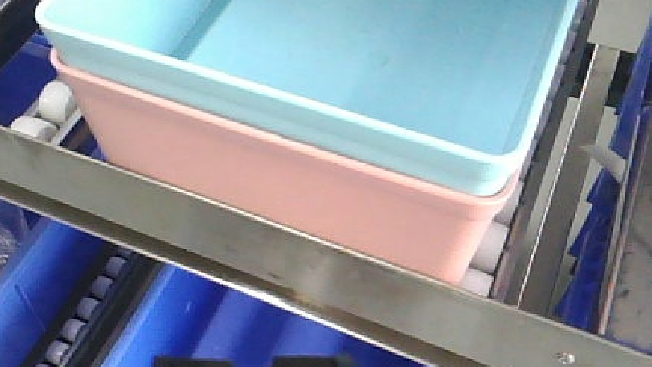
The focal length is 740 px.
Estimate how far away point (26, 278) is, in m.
0.810
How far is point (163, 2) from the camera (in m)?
0.442
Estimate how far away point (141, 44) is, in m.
0.432
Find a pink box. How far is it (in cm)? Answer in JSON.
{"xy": [417, 224], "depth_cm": 34.6}
